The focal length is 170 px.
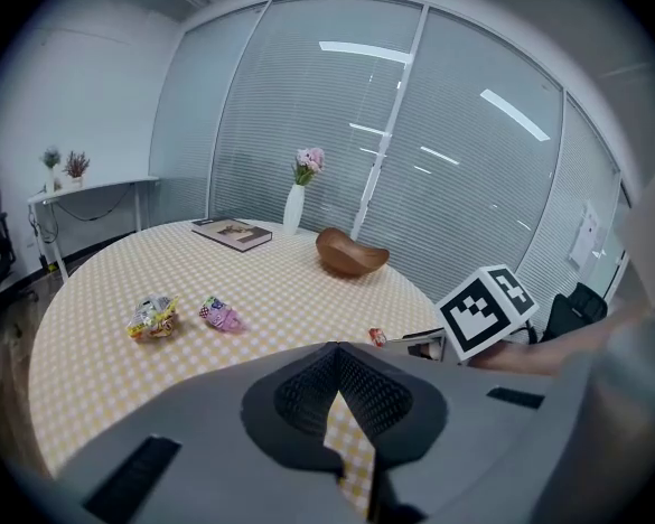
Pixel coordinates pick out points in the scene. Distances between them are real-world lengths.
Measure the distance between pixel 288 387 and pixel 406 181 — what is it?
94.5 centimetres

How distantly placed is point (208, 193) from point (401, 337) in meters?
1.411

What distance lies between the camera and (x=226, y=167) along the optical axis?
3.156 feet

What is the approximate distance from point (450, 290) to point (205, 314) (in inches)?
46.46

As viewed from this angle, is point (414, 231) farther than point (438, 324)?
Yes

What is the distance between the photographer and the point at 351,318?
0.343 meters

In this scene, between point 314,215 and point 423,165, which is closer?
point 423,165

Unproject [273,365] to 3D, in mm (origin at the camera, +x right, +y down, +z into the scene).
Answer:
(-26, 50, 73)

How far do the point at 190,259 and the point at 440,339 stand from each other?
20.50 inches

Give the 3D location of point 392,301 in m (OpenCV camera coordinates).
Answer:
(0.178, 0.110, 0.439)

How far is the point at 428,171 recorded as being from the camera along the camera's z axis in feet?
2.358

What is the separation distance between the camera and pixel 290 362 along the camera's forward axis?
7.7 centimetres

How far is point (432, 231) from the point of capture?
81.8cm

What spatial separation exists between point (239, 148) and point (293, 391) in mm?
1268

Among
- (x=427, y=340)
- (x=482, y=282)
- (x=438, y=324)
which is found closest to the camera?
(x=482, y=282)

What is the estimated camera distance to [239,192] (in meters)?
1.008

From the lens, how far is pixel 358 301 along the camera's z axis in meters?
0.405

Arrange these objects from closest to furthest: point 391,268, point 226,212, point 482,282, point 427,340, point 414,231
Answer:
point 482,282 < point 427,340 < point 391,268 < point 414,231 < point 226,212

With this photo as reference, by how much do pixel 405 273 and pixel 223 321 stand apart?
37.43 inches

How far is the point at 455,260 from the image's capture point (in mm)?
836

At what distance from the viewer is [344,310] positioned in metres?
0.361

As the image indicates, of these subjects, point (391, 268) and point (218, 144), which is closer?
point (391, 268)

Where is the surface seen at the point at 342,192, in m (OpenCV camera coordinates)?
(0.077, -0.380, 0.873)
